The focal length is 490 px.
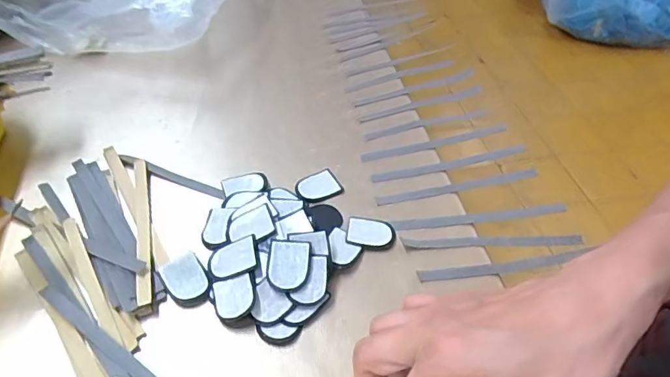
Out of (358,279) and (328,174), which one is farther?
(328,174)

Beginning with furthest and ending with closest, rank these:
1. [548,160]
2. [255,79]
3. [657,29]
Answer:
1. [657,29]
2. [548,160]
3. [255,79]

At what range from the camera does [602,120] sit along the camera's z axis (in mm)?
1754

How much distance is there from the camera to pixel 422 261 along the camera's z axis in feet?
1.096

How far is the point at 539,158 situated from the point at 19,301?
1.375 m

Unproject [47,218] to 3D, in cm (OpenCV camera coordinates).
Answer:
(-19.9, 2.1, 34.1)

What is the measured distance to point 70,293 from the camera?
0.300 metres

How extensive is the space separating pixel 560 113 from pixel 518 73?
9.76 inches

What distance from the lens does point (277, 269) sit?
309mm

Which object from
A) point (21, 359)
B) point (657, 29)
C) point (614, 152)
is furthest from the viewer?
point (657, 29)

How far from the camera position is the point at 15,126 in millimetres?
422

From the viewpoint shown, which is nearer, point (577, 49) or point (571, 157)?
point (571, 157)

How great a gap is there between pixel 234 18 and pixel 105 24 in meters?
0.132

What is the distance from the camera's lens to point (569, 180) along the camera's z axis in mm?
1416

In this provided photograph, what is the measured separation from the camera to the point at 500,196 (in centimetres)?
76.0

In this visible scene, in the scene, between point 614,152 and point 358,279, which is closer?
point 358,279

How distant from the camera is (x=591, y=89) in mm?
1828

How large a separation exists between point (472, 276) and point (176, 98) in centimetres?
31.1

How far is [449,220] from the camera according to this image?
35.9cm

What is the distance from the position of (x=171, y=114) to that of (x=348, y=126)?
0.523 ft

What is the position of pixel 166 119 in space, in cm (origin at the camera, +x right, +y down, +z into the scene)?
(-15.0, -6.1, 43.9)

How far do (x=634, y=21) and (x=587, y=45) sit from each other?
0.179 m

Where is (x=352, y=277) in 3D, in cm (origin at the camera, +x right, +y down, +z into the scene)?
(1.2, 5.8, 32.4)
